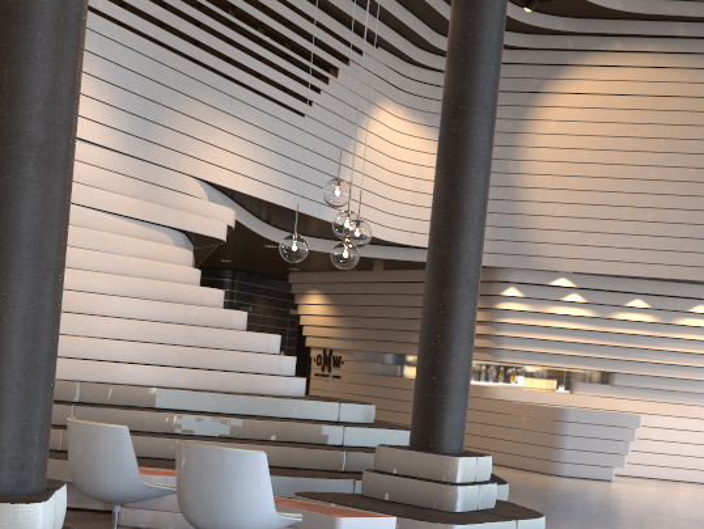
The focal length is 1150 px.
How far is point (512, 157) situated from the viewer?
15812 mm

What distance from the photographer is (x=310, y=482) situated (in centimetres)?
852

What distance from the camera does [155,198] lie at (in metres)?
10.6

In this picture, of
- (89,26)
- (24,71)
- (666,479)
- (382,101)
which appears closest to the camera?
(24,71)

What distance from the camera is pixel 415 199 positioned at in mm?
15720

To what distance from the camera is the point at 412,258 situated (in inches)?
627

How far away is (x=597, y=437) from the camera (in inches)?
602

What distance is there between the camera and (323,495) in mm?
7571

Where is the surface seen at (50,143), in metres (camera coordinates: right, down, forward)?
(-1.01, -0.40, 3.85)

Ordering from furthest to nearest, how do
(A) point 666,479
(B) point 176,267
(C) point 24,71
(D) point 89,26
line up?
(A) point 666,479 > (B) point 176,267 > (D) point 89,26 > (C) point 24,71

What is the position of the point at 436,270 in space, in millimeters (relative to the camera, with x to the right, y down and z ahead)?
(563, 45, 7828)

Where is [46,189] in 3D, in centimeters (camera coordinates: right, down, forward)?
(-102, -25, 384)

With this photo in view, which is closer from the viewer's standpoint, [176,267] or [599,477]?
[176,267]

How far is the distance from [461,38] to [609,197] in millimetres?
8032

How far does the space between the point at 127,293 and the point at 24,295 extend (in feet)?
19.2

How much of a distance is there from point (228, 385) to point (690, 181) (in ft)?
26.6

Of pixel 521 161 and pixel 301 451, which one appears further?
pixel 521 161

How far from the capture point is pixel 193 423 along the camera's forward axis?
8.98 m

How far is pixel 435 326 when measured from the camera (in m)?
7.78

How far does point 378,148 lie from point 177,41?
467 centimetres

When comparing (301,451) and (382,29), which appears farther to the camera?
(382,29)

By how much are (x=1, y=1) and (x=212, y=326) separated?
6313 millimetres

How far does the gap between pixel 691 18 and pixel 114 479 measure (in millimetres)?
11139
